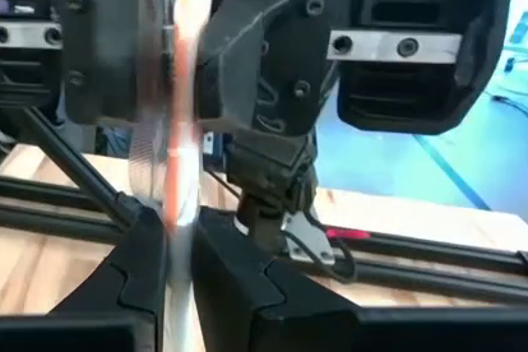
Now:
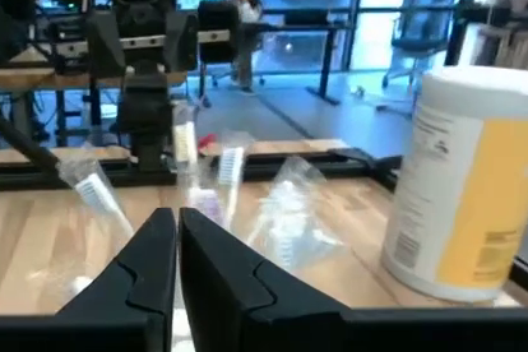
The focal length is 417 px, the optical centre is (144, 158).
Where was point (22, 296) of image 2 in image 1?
out of view
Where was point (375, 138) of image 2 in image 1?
[487, 137]
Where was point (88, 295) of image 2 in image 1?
on the gripper
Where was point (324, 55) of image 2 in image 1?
hidden
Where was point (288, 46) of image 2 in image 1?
hidden
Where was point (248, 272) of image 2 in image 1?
on the gripper
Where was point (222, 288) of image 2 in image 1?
on the gripper
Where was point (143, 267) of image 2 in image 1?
on the gripper
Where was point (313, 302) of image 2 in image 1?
on the gripper
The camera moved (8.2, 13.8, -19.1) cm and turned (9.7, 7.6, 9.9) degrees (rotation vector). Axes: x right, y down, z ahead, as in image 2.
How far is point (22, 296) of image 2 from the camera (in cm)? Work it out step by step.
Same point in image 1: out of view, so can't triangulate
Depth ≈ 42.1 cm
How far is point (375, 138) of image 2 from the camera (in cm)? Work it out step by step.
Same point in image 1: (487, 137)
Lens distortion: too large to triangulate
Depth ≈ 308.8 cm
